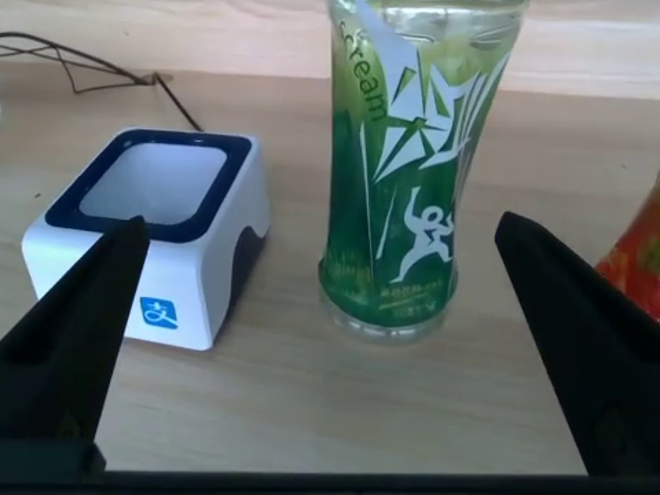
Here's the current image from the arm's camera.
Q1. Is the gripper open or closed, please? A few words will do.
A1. It is open.

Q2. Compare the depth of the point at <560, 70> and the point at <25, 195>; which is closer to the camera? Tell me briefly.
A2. Looks like the point at <25, 195>.

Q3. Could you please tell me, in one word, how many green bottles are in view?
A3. One

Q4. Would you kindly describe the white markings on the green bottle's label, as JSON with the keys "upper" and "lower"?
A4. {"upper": "angular, pointed white shapes", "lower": "white human figure with a raised arm"}

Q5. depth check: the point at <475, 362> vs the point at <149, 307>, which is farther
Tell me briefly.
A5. That's the point at <475, 362>.

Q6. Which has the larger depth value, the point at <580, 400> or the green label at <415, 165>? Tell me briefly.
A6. I'd go with the green label at <415, 165>.

